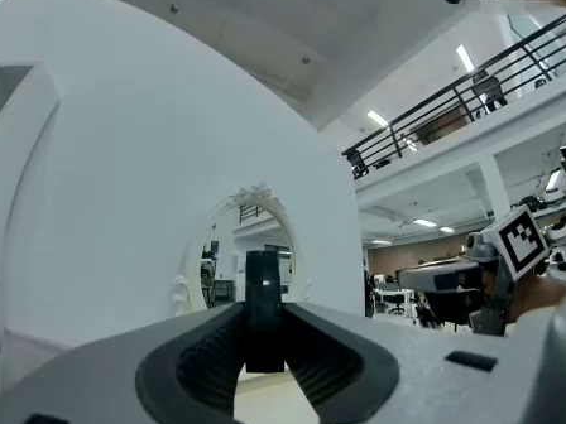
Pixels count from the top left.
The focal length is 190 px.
Question: Would the flat black makeup case go between two walls 3.3 cm apart? Write 1 for yes and 0 for no.
Answer: 1

Question: Camera-to-flat black makeup case range? [cm] Tell me briefly.
Answer: The flat black makeup case sits about 10.1 cm away.

